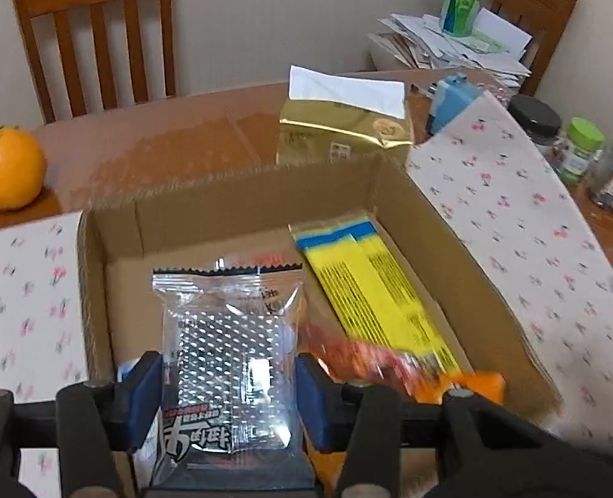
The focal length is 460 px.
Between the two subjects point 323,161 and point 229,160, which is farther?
point 229,160

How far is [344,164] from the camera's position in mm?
377

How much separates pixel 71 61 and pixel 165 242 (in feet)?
2.784

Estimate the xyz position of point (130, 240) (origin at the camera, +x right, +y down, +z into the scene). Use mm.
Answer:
(-134, -6, 336)

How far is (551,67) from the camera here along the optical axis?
1.181 m

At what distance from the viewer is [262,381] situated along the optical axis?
5.57 inches

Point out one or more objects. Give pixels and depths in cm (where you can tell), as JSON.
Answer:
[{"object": "gold tissue pack", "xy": [344, 125], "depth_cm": 43.1}, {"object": "brown cardboard box", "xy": [471, 265], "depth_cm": 30.6}, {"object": "orange", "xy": [7, 168], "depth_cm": 35.1}, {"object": "clear silver snack packet", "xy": [229, 339]}, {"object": "yellow pack", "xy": [372, 296], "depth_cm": 32.9}]

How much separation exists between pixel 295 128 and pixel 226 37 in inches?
34.47

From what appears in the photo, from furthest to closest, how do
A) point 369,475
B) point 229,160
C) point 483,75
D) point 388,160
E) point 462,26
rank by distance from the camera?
1. point 462,26
2. point 483,75
3. point 229,160
4. point 388,160
5. point 369,475

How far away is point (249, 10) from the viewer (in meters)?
1.122

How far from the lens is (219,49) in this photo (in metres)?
1.170

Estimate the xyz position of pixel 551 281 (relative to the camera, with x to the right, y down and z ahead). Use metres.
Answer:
(0.242, 0.030, 0.408)

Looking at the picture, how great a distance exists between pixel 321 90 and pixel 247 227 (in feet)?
0.612

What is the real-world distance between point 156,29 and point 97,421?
3.727ft

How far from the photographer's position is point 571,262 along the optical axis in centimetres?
42.9

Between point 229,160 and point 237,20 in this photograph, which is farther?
point 237,20

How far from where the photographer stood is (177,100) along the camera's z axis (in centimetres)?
54.7

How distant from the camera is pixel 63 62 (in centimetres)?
92.4
